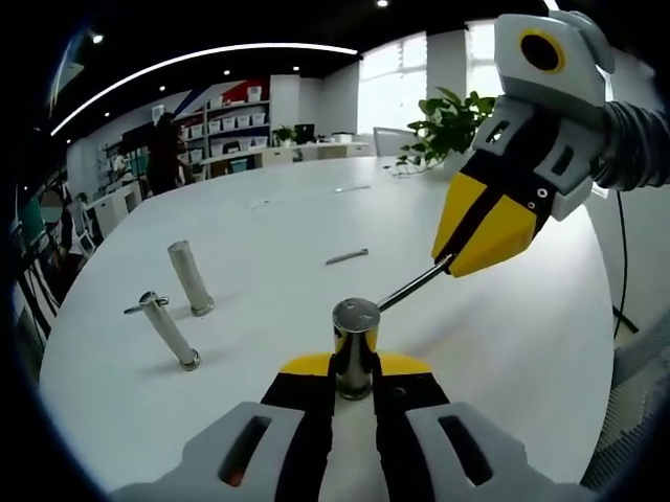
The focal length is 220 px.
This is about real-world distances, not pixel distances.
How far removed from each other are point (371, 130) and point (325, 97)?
2188mm

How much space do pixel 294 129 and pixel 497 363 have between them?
143.41 inches

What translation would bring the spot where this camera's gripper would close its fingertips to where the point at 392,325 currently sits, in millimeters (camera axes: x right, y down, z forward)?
(30, -5, 47)

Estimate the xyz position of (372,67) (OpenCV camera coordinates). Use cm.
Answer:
(43.7, -350.1, 298.8)

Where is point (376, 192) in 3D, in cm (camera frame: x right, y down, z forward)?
(6.3, -14.4, 48.9)

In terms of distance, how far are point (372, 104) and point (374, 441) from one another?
4.363 metres

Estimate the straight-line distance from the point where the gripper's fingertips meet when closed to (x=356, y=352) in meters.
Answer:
0.031

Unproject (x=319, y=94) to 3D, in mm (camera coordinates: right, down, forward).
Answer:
(-731, -4113, 4524)

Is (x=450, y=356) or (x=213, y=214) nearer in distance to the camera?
(x=450, y=356)

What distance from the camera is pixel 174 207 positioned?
0.463 m

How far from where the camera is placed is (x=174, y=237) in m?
0.298

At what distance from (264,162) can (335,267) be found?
107.63 inches

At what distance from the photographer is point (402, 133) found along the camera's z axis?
133.0 centimetres

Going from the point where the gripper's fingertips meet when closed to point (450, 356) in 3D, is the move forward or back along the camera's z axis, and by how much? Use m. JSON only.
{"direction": "forward", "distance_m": 0.019}

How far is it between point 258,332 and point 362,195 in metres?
0.382

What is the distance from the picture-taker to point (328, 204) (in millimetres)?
407

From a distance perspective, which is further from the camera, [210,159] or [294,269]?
[210,159]

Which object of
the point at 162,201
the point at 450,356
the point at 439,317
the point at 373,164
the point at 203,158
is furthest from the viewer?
the point at 203,158

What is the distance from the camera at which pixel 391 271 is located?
8.85 inches

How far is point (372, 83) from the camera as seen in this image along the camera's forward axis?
3.144m

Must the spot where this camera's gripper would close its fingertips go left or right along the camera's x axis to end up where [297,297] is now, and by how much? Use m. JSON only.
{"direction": "left", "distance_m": 0.048}

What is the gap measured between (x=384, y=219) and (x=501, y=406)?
11.87 inches

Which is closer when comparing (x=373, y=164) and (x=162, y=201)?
(x=162, y=201)

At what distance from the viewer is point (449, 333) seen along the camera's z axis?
0.501ft

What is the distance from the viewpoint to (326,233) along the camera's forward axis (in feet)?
0.979

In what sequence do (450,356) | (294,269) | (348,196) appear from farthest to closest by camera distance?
(348,196)
(294,269)
(450,356)

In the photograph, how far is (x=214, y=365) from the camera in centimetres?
12.2
